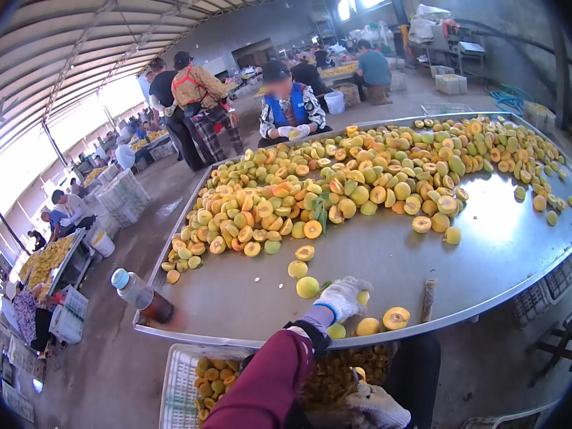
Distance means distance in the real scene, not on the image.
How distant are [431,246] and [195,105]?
2.086m

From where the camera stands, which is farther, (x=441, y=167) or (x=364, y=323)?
(x=441, y=167)

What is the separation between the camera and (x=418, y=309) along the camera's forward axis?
42.9 cm

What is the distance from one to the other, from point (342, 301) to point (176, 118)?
2.641 meters

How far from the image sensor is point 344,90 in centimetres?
261.3

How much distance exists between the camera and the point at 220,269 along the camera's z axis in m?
0.749

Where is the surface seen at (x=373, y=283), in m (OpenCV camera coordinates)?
(0.232, 0.183, 0.528)

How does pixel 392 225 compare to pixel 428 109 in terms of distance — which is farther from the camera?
pixel 428 109

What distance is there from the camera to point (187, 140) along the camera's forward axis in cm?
244.3

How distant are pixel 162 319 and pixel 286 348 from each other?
57.9 centimetres

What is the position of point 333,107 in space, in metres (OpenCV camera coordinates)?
(0.641, -1.441, 2.663)

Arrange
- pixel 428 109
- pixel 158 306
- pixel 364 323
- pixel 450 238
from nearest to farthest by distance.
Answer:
pixel 364 323 < pixel 450 238 < pixel 158 306 < pixel 428 109

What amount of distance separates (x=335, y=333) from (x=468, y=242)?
48.1cm

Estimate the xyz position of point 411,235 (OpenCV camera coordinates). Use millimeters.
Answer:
(388, 65, 599)

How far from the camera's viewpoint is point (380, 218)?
70.3cm

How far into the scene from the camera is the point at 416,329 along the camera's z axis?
36.1 centimetres

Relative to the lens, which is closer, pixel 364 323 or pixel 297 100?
pixel 364 323

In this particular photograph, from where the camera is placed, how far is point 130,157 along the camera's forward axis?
3.648 meters

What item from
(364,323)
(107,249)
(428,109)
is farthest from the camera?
(107,249)

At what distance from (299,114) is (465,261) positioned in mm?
1269

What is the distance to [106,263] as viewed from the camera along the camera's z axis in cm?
194.3

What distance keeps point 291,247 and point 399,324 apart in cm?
42.9

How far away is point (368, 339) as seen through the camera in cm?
38.7
